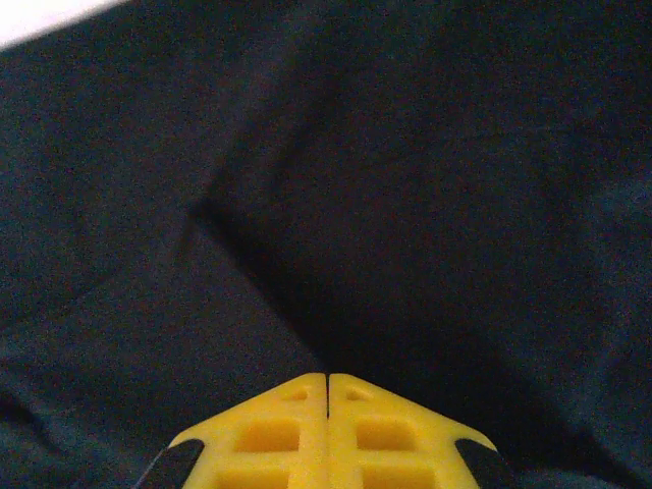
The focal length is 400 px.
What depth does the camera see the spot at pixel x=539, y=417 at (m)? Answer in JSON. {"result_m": 0.110}
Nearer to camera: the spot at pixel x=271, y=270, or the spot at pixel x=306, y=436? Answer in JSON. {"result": "spot at pixel x=306, y=436"}
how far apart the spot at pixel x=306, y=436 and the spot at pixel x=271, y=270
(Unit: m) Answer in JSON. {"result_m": 0.069}
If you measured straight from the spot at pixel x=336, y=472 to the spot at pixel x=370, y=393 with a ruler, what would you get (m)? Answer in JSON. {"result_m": 0.025}
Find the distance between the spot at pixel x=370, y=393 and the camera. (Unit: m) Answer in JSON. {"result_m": 0.079}
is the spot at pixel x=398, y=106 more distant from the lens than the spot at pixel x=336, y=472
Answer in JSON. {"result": true}
